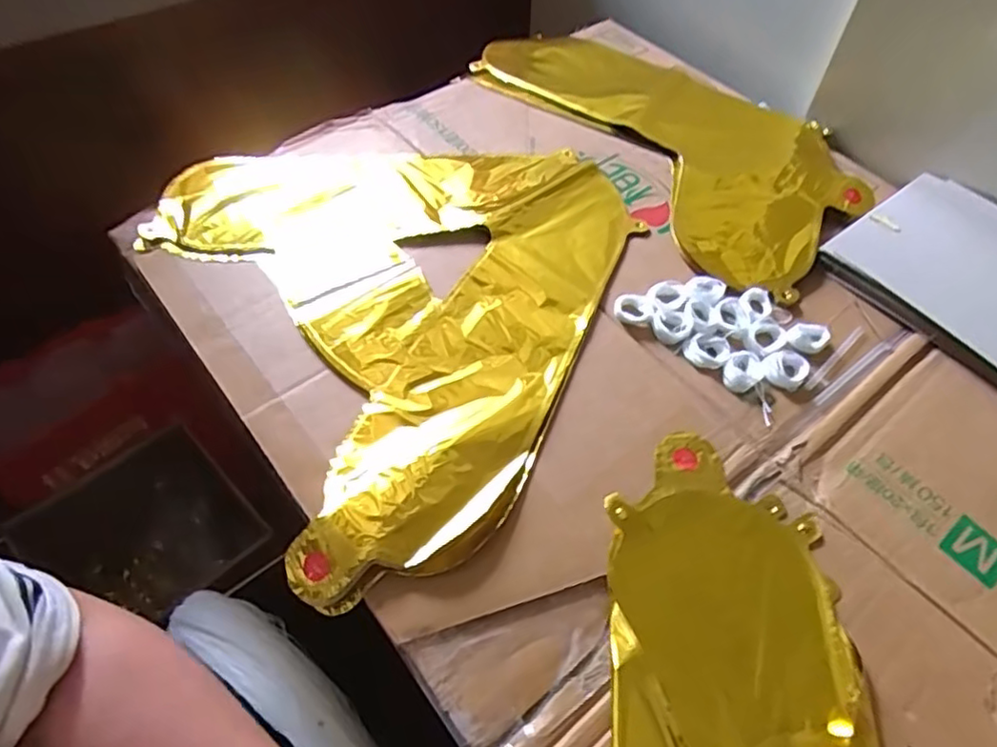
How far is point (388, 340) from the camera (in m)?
0.48
